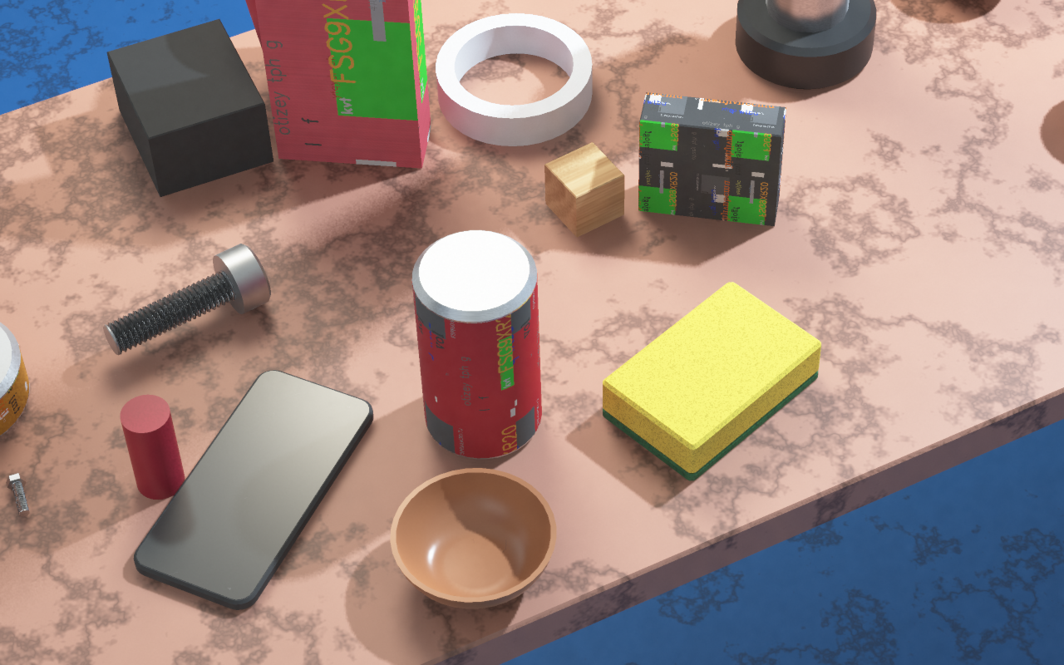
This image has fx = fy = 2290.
Which one is deeper in the image, pixel column 234, row 112 or the can @ column 479, row 343?
pixel column 234, row 112
the camera and the cube @ column 584, row 189 less than 2.5 m apart?
yes
Find the distance between pixel column 775, row 540 and the camera. [m]
1.26 m
Distance of pixel column 416, row 534 from the lens? [m]
1.22 m
Compute the depth of the phone @ column 253, row 490 in camera coordinates. [m]
1.25 m
Depth reading at pixel column 140, row 470? [m]
1.24 m
